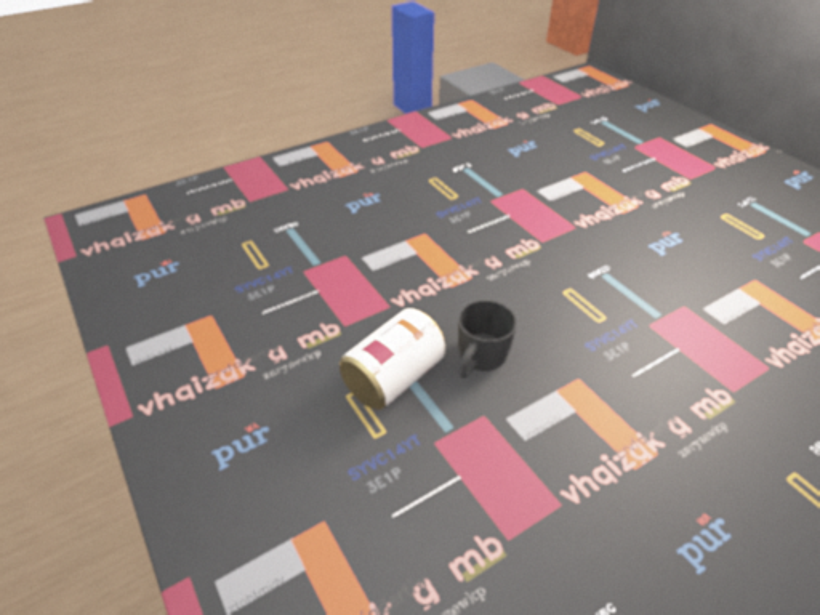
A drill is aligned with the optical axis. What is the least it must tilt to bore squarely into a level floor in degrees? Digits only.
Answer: 46
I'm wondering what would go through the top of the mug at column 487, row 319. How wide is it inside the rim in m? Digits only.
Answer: 0.066
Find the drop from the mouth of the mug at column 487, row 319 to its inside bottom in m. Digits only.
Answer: 0.055
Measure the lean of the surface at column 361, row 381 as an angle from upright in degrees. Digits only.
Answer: 1
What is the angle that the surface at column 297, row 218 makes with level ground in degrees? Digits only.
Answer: 0
